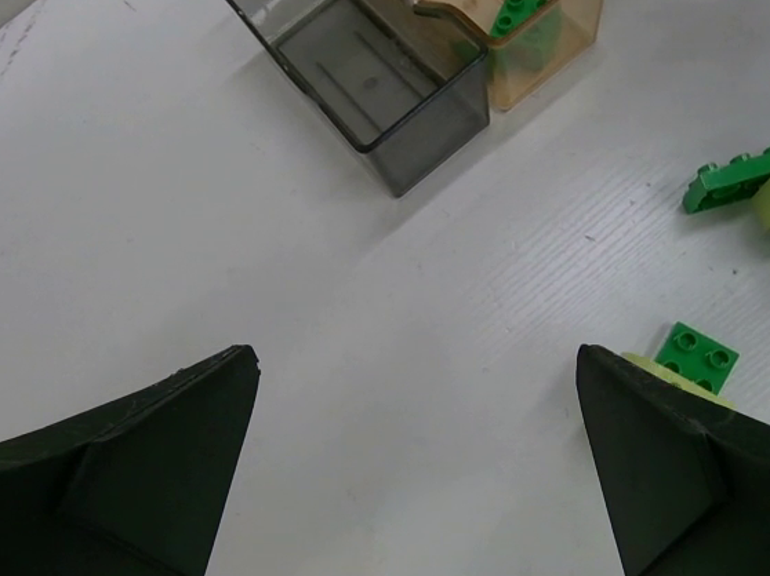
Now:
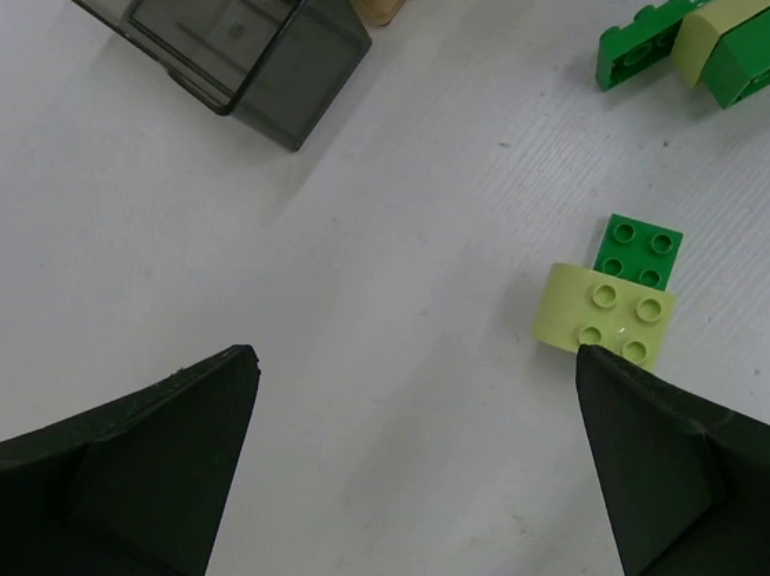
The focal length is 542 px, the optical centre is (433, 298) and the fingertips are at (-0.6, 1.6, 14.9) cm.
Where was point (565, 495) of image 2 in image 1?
[582, 573]
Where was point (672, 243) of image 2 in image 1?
[729, 360]
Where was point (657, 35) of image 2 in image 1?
[748, 179]
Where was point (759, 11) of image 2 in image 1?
out of view
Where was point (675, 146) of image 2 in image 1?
[742, 277]
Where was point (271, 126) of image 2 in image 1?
[380, 170]
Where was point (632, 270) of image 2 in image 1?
[689, 375]
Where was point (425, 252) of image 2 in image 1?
[497, 315]
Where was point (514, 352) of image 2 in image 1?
[560, 425]
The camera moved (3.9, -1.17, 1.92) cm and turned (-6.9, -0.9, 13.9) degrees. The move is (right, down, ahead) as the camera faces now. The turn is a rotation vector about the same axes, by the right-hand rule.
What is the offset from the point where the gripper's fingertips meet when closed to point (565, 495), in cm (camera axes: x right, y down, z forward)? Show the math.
In image 1: (582, 573)
Lens distortion: small
Corrected for the turn = (582, 573) rotated by (6.9, 0.9, -13.9) degrees = (635, 455)
Parallax in x = 635 - 565 = 70 px
Pixels from centre = 635 - 433 = 202 px
Depth = (focal length × move right - pixels from centre × move ahead) / parallax = (542 × 3.9 - 202 × 1.92) / 70 = (2113.8 - 387.84) / 70 = 1725.96 / 70 = 24.7 cm
Right of the camera = (x - centre x) × depth / focal length = (565 - 433) × 24.7 / 542 = 6.0 cm
Down from the camera = (y - centre y) × depth / focal length = (495 - 298) × 24.7 / 542 = 9.0 cm
From the fingertips = (right, down, depth) - fingertips = (6.0, 9.0, 24.7) - (-0.6, 1.6, 14.9) = (6.6, 7.4, 9.8) cm
Would closing now pinch that exact spot? no
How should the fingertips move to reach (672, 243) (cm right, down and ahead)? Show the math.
In image 1: (729, 360)
Lens distortion: small
Corrected for the turn = (729, 360) rotated by (6.9, 0.9, -13.9) degrees = (739, 221)
Parallax in x = 739 - 672 = 67 px
Pixels from centre = 739 - 433 = 306 px
Depth = (focal length × move right - pixels from centre × move ahead) / parallax = (542 × 3.9 - 306 × 1.92) / 67 = (2113.8 - 587.52) / 67 = 1526.28 / 67 = 22.8 cm
Right of the camera = (x - centre x) × depth / focal length = (672 - 433) × 22.8 / 542 = 10.1 cm
Down from the camera = (y - centre y) × depth / focal length = (243 - 298) × 22.8 / 542 = -2.3 cm
From the fingertips = (right, down, depth) - fingertips = (10.1, -2.3, 22.8) - (-0.6, 1.6, 14.9) = (10.7, -3.9, 7.9) cm
Would closing now pinch that exact spot? no
